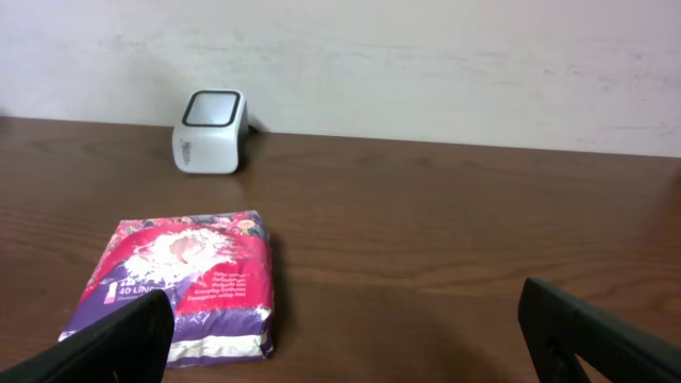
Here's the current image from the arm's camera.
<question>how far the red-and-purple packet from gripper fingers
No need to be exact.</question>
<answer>Around 19 cm</answer>
